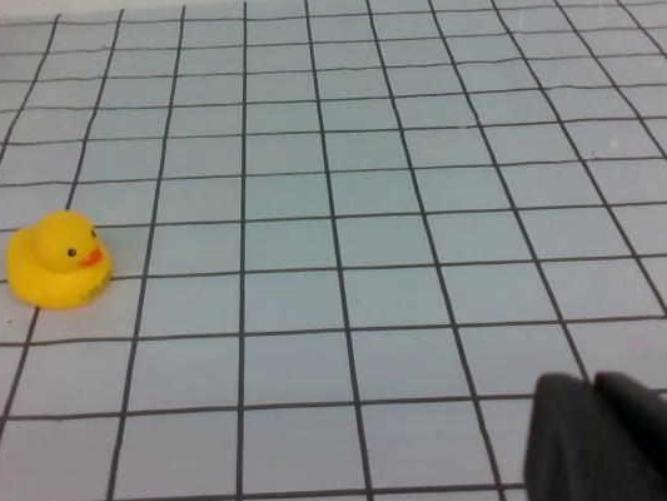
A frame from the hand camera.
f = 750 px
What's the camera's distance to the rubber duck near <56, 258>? I'd say 0.319 m.
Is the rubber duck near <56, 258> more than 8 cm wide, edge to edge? No.
